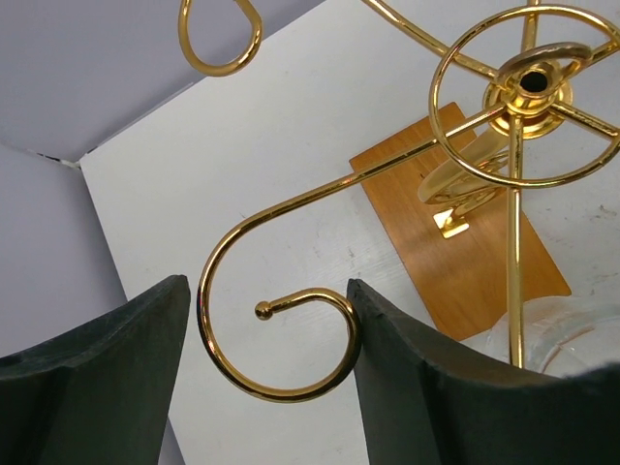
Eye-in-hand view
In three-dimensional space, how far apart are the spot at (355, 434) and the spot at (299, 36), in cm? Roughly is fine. Just about 45 cm.
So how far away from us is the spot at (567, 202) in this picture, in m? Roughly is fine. The camera is 0.41 m from the spot at (567, 202).
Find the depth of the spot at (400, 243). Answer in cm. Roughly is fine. The depth is 43 cm.
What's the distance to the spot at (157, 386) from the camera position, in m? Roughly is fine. The camera is 0.11 m from the spot at (157, 386).
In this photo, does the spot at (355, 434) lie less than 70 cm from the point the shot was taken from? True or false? True.
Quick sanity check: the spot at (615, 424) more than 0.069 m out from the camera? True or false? False.
